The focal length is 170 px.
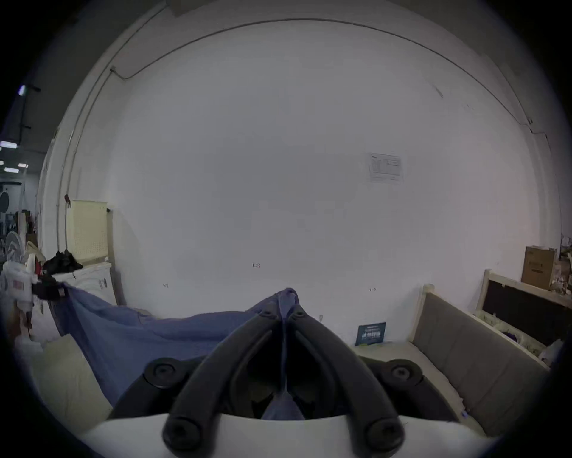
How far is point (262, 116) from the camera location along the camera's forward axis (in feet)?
2.667

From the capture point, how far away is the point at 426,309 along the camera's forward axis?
635 mm

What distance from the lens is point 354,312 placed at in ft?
2.600

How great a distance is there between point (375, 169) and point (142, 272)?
1637 millimetres

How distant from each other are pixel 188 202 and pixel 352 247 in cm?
92.7

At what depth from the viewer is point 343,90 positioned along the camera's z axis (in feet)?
2.491

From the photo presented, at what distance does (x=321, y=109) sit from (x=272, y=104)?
281 millimetres

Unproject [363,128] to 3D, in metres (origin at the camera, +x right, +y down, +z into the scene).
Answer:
(0.427, -0.555, 0.767)

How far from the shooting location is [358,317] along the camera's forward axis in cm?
79.0

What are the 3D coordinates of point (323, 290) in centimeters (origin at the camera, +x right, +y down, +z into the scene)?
(19.2, 30.7, 80.7)

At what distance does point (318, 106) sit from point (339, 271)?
2.984ft

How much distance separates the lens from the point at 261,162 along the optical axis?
822 mm

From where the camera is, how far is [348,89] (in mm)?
755

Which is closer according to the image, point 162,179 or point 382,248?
point 382,248

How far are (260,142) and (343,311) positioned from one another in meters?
0.995

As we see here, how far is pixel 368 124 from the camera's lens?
76.2cm

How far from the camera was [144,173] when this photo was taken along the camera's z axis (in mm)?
901

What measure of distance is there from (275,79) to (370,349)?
66.61 inches

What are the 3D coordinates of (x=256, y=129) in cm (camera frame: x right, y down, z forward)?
(-16.3, -54.6, 81.9)

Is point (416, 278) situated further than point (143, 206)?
No
